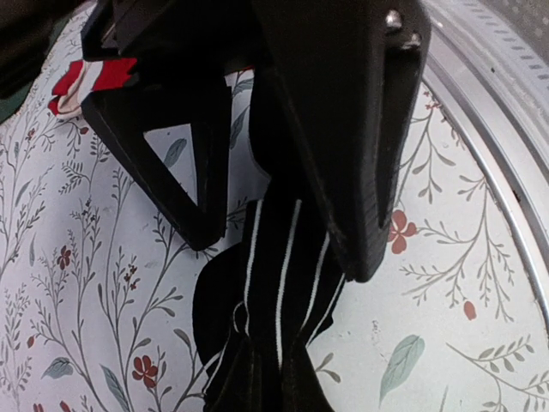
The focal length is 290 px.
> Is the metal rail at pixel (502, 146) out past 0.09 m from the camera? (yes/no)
yes
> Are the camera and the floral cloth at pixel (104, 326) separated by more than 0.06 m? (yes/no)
yes
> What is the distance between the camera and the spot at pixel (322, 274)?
0.089 m from the camera.
